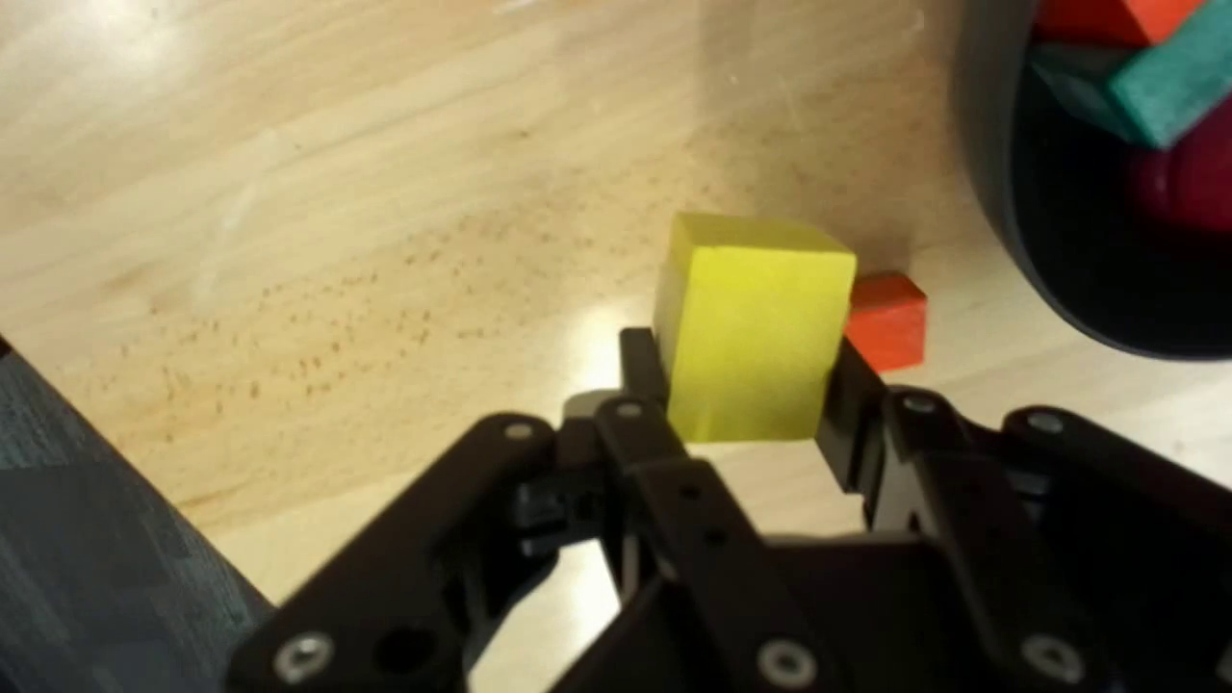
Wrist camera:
The yellow block measures 4.1 cm across.
